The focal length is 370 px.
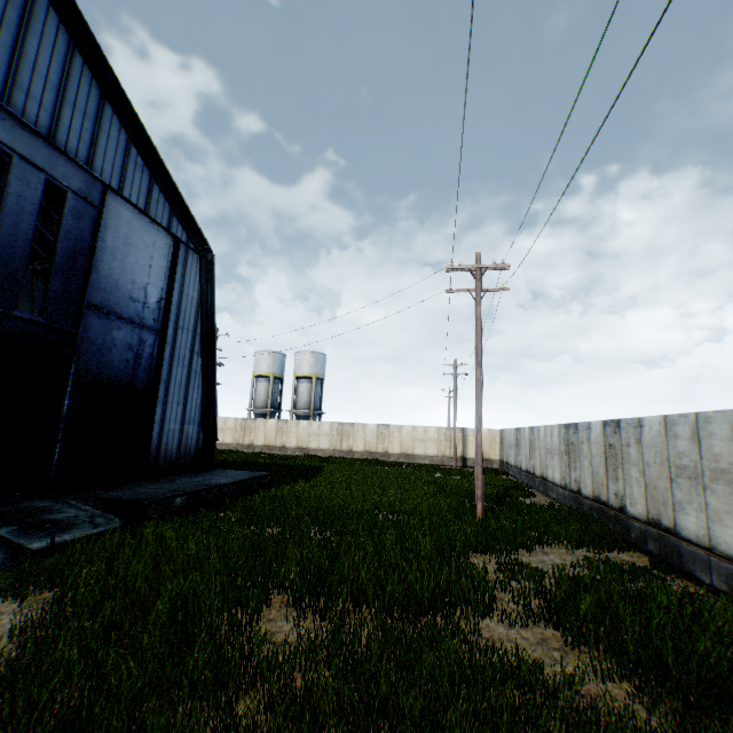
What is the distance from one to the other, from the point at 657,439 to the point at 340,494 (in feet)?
37.0

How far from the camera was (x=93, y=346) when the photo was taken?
12719 mm

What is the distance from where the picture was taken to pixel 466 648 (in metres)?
5.30

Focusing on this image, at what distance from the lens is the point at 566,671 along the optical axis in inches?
180

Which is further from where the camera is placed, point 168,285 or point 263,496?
point 168,285

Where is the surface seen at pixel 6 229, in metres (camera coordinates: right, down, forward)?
(-9.83, -3.73, 10.00)

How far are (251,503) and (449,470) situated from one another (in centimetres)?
1937

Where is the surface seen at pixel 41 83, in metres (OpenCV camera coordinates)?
(-9.73, -8.50, 10.98)

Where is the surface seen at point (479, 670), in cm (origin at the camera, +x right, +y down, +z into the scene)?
(141, 380, 458)

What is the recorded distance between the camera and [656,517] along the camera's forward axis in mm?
9656

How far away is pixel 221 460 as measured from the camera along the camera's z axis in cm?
2730

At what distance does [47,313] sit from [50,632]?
9.71m

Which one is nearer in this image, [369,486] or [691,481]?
[691,481]

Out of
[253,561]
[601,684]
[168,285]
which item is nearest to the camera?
[601,684]

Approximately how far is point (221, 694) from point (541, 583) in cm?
587

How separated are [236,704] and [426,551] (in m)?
4.99

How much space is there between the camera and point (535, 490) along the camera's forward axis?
21.9m

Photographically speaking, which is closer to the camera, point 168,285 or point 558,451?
point 168,285

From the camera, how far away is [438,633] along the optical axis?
5.04 metres

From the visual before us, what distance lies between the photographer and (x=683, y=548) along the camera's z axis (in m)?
8.55

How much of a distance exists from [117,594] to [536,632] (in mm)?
6729

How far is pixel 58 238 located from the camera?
11375mm

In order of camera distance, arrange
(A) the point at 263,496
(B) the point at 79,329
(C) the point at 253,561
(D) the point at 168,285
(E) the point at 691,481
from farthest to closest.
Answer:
(D) the point at 168,285
(A) the point at 263,496
(B) the point at 79,329
(E) the point at 691,481
(C) the point at 253,561
